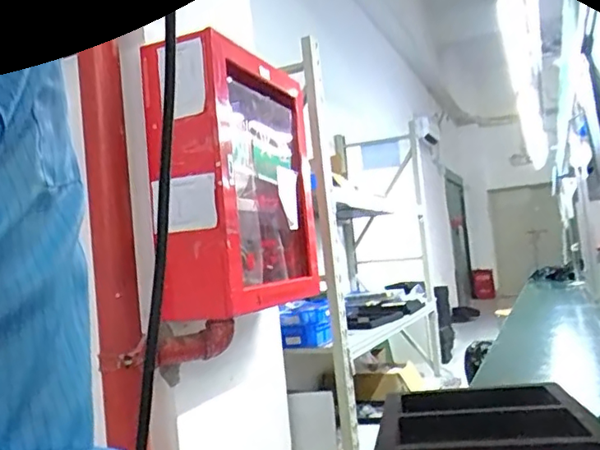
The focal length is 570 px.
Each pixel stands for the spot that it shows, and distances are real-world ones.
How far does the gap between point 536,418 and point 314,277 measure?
139.6 centimetres

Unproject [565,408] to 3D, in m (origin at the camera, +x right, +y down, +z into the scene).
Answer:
(0.288, 0.200, 0.620)

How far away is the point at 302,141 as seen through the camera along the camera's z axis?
2.101 m

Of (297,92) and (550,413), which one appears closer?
(550,413)

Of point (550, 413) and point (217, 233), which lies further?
point (217, 233)

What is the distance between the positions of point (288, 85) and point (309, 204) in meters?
0.436

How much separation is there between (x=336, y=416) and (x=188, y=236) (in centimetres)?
115.8

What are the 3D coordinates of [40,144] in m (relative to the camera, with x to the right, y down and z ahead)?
(-0.121, -0.038, 0.266)

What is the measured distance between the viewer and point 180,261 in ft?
5.164

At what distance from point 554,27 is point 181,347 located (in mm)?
1953

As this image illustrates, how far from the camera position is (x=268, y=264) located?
1896mm

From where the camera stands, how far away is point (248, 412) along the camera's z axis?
2.154m

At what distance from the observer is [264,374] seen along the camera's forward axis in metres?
2.239

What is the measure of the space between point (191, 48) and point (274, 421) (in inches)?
56.27

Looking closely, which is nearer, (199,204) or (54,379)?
(54,379)

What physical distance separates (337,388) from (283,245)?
67.7cm

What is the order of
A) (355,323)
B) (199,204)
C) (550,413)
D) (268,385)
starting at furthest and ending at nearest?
(355,323)
(268,385)
(199,204)
(550,413)

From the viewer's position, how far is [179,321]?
1.606m

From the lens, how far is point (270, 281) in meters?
1.876

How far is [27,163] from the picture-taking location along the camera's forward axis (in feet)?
0.834

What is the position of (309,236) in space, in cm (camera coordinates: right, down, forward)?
(3.4, 4.0, 206.8)

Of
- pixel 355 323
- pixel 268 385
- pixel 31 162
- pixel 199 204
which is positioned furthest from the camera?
pixel 355 323

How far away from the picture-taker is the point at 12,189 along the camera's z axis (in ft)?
0.812
